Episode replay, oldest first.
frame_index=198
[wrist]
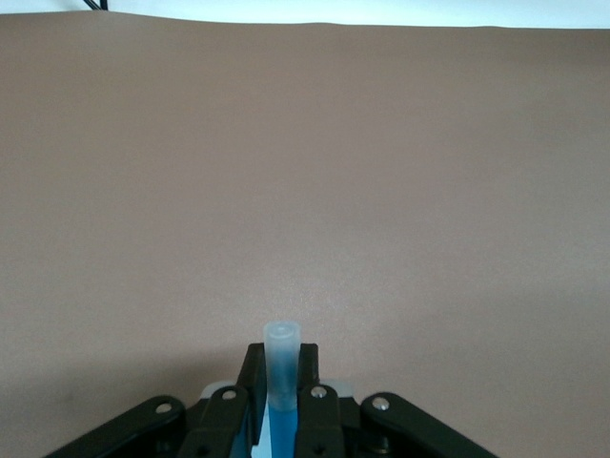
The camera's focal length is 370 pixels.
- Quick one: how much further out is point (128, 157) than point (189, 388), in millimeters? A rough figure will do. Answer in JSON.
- {"estimate_mm": 40}
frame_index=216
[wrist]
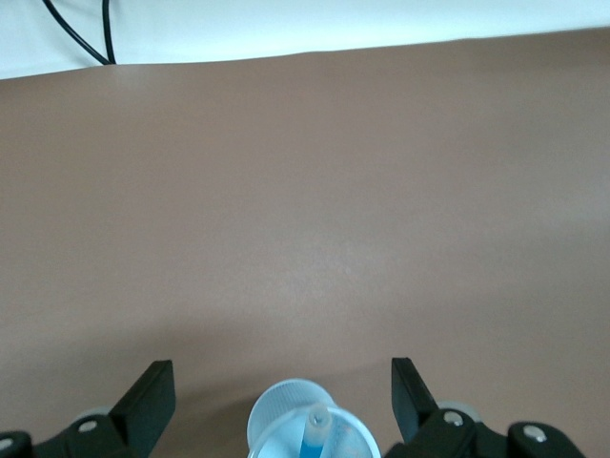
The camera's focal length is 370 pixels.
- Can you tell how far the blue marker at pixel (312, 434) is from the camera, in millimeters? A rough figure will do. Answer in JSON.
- {"estimate_mm": 235}
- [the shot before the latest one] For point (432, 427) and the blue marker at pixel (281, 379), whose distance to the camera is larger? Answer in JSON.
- {"estimate": "blue marker at pixel (281, 379)"}
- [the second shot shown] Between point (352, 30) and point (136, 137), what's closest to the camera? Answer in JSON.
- {"estimate": "point (136, 137)"}
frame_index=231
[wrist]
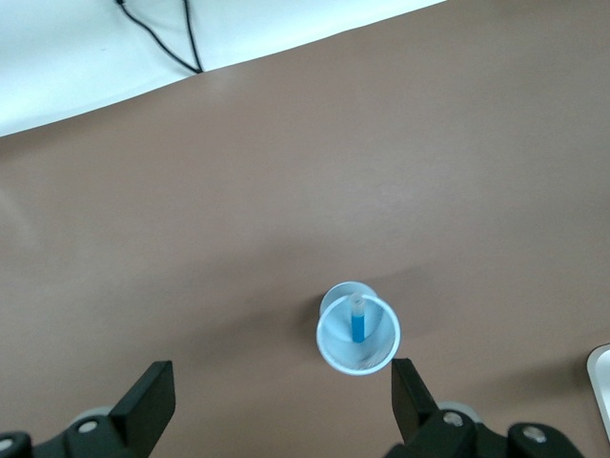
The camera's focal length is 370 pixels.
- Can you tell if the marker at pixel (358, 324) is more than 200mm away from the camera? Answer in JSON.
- {"estimate": true}
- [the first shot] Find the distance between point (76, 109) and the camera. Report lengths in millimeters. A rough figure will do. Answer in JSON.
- {"estimate_mm": 302}
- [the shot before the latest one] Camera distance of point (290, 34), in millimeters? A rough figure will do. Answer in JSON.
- {"estimate_mm": 396}
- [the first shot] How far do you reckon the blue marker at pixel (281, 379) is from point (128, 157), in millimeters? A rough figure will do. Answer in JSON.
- {"estimate_mm": 235}
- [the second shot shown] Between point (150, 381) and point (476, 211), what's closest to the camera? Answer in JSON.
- {"estimate": "point (150, 381)"}
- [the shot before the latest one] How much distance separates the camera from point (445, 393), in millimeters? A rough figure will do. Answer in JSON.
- {"estimate_mm": 350}
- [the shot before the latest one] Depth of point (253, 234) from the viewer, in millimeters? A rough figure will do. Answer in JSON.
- {"estimate_mm": 353}
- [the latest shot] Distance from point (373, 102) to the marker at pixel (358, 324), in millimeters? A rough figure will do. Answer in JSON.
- {"estimate_mm": 290}
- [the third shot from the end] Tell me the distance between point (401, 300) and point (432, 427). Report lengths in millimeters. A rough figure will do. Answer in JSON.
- {"estimate_mm": 208}
